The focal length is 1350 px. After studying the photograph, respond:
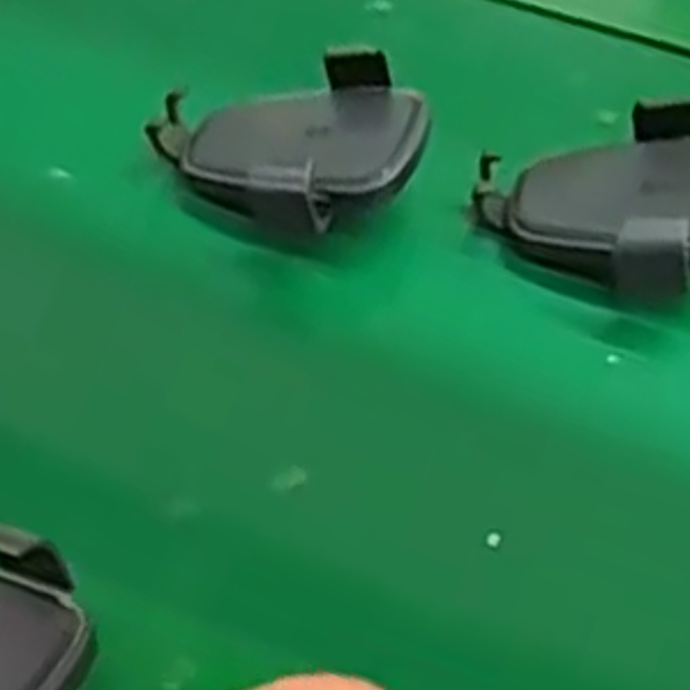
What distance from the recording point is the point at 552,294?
0.56 meters

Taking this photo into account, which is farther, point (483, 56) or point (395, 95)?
point (483, 56)

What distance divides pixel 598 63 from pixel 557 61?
2.0 cm

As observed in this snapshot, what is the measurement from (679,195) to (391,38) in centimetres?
19.9

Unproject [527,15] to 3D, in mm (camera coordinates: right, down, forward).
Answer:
(93, -168, 702)

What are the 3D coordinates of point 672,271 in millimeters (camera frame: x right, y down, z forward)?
(126, -28, 522)

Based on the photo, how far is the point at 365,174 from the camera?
0.55m

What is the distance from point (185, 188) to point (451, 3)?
195mm

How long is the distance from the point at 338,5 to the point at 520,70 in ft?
0.35

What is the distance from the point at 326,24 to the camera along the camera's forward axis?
69.5cm

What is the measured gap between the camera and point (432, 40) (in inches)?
26.85

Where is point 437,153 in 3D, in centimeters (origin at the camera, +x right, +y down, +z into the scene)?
(4.1, -8.5, 60.8)

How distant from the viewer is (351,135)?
0.57 metres

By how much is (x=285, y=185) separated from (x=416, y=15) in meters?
0.20

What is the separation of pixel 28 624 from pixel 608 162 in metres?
0.31

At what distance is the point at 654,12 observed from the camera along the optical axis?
699 millimetres

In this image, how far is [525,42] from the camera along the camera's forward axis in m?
0.68

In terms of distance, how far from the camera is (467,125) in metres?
0.62

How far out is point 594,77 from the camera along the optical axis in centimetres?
66.2
